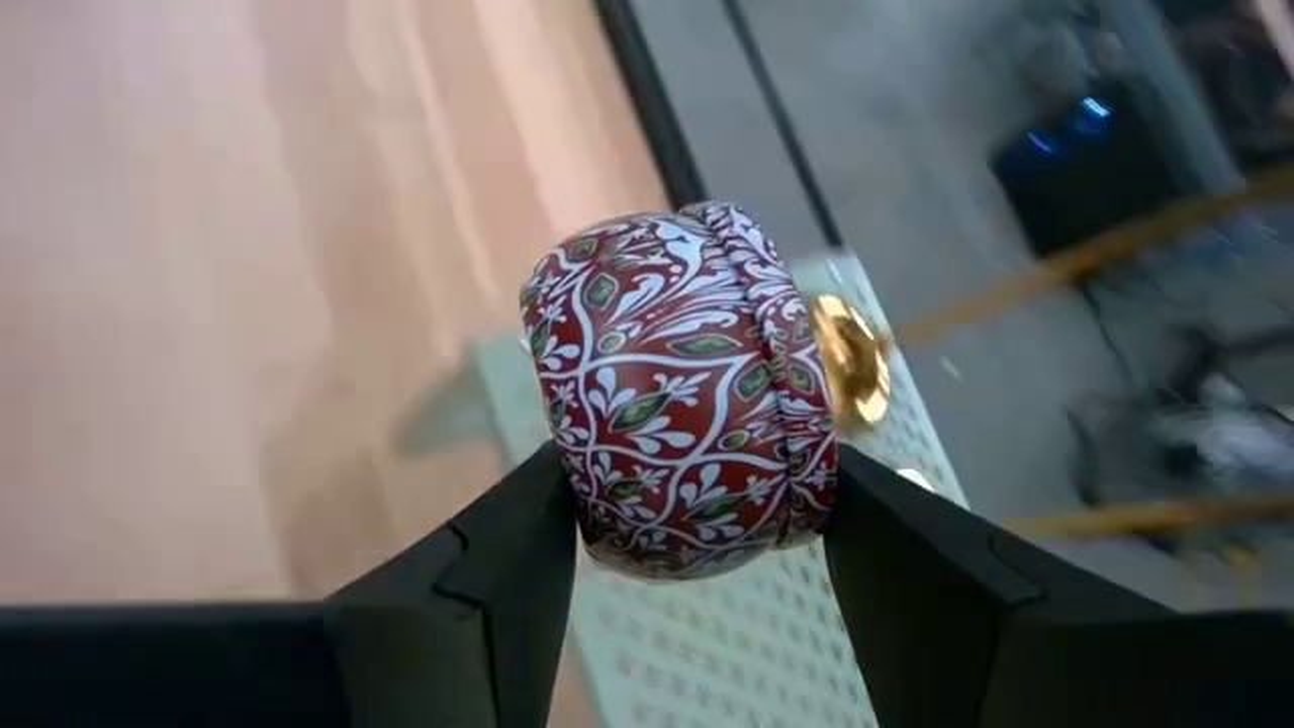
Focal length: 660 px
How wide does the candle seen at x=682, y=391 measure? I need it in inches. 1.5 inches
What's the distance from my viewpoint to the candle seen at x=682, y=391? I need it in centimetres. 8.5 centimetres
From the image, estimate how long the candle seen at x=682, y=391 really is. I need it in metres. 0.054 metres
